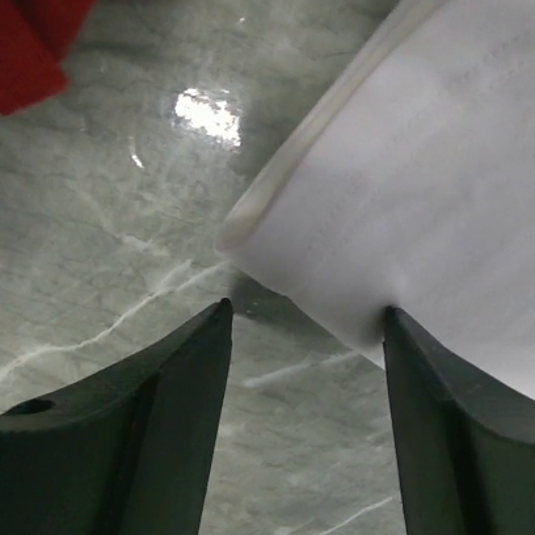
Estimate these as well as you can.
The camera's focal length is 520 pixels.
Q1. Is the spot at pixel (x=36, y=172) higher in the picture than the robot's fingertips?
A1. yes

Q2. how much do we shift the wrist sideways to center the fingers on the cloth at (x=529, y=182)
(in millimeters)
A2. right by 56

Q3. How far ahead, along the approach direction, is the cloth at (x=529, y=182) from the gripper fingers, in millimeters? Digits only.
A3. 15

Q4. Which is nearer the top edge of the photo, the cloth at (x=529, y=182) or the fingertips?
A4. the cloth at (x=529, y=182)

